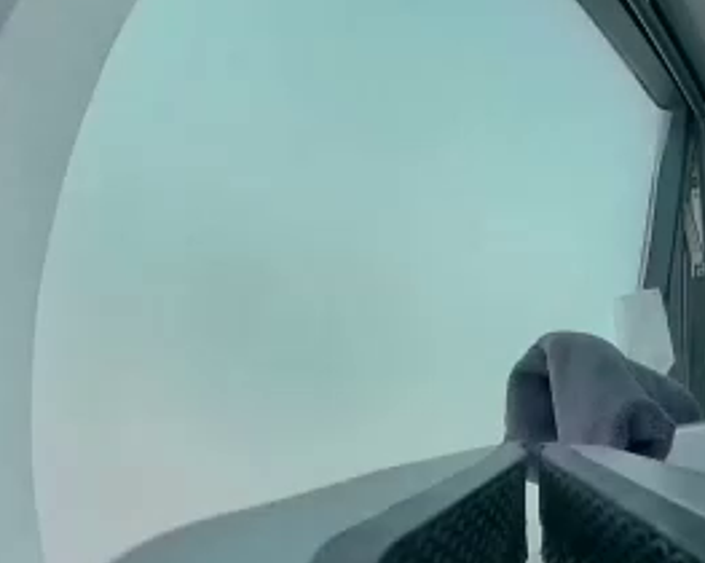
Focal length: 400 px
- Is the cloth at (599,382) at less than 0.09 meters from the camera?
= no
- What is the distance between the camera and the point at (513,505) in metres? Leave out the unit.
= 0.092
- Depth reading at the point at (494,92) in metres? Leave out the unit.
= 0.350
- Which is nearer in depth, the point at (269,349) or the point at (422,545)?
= point at (422,545)
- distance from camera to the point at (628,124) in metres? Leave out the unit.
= 0.451
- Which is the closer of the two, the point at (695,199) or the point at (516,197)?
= point at (516,197)
